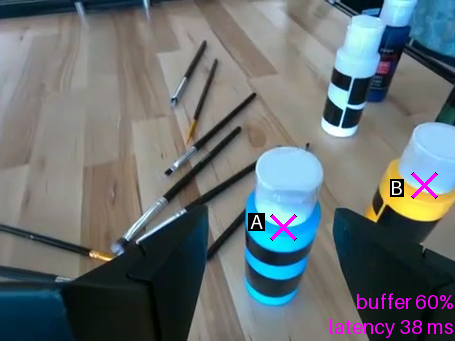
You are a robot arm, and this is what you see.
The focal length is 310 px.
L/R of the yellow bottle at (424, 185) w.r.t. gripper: right
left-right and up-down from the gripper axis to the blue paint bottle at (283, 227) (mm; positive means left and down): -6, 11
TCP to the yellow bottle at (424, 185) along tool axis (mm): 32
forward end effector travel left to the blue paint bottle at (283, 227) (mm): 17
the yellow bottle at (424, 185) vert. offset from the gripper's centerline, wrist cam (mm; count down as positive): -3
